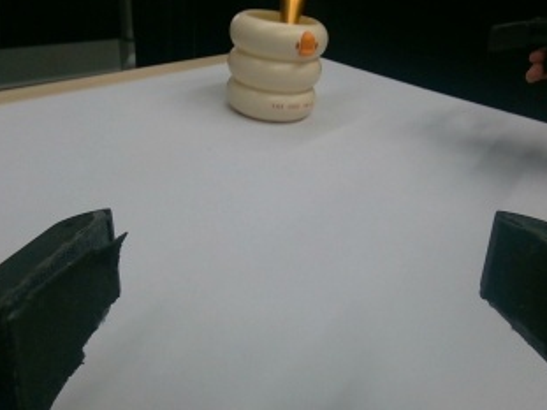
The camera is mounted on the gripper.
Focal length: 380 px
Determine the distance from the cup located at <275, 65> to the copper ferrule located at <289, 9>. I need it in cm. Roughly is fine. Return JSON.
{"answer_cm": 7}
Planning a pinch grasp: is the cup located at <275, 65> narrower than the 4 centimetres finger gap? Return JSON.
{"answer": false}
